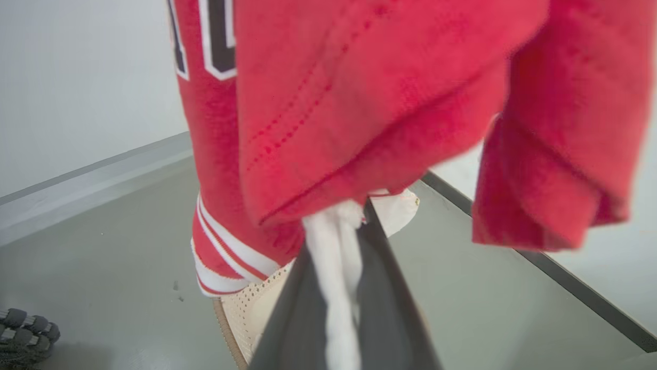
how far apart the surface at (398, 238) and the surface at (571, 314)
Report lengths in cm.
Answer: 44.9cm
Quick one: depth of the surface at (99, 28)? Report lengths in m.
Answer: 0.517m
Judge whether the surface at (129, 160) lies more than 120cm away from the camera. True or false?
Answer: false
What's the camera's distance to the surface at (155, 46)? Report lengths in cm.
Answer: 58.5cm
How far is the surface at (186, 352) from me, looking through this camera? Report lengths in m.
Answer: 0.396m
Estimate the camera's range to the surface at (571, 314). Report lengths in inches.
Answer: 23.2in
